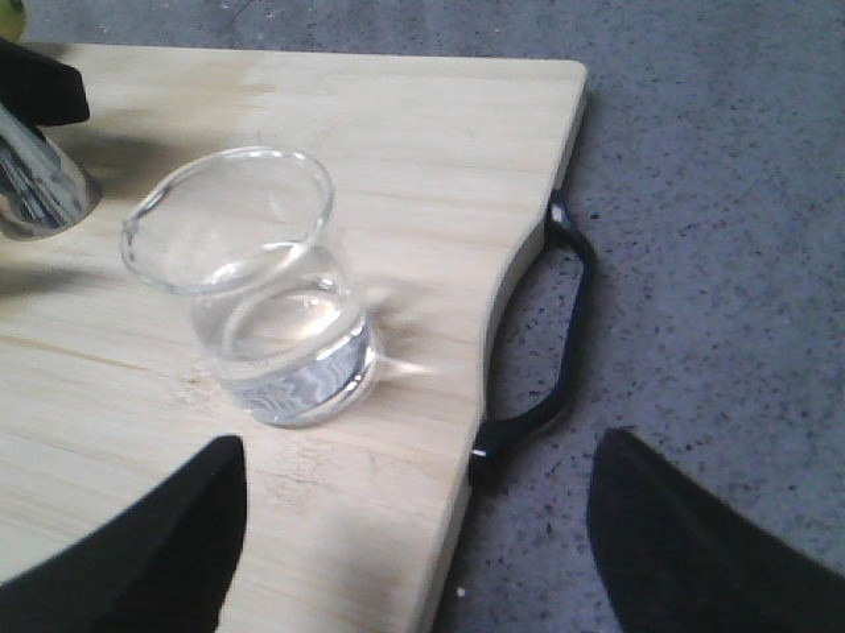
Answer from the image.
In standard image pixel coordinates, would the check x(the black strap handle located at [497, 435]) < x(the lemon located at [9, 27]) pass?

no

In the horizontal range covered by the black strap handle located at [497, 435] and the lemon located at [9, 27], is the lemon located at [9, 27] at the left or right end?

left

In a depth visualization where nearer surfaces are drawn brighter, which would appear darker, the lemon located at [9, 27] or the black strap handle located at [497, 435]?

the lemon

